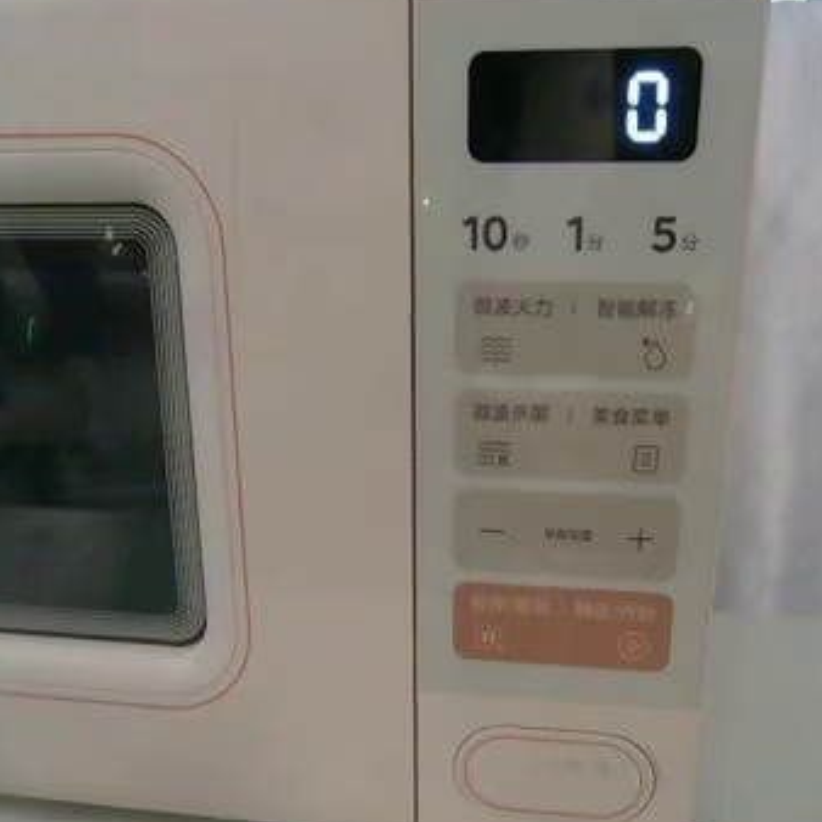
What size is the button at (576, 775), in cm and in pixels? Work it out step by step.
Actual size: about 5.7 cm
Opposite edges: (453, 764), (651, 782)
Apparent size = sqrt((651 - 453)^2 + (782 - 764)^2) = 199 px
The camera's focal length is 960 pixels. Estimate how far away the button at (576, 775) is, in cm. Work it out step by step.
Depth = focal length * actual size / apparent size = 960 * 5.7 / 199 = 27.5 cm
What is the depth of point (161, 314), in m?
0.255
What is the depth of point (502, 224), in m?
0.229
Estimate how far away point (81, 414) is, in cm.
27.1
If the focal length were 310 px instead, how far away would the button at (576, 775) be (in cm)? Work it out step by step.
Depth = focal length * actual size / apparent size = 310 * 5.7 / 199 = 8.9 cm
